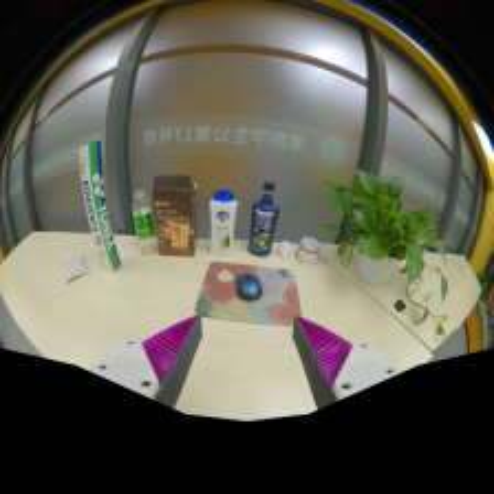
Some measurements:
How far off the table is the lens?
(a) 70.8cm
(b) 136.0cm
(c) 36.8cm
c
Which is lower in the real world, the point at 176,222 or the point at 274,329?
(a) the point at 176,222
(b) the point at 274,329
b
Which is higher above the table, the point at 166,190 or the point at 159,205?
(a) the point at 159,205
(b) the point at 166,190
b
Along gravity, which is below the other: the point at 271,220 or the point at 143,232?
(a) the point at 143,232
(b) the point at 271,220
a
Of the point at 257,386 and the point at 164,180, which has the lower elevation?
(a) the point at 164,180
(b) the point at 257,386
b
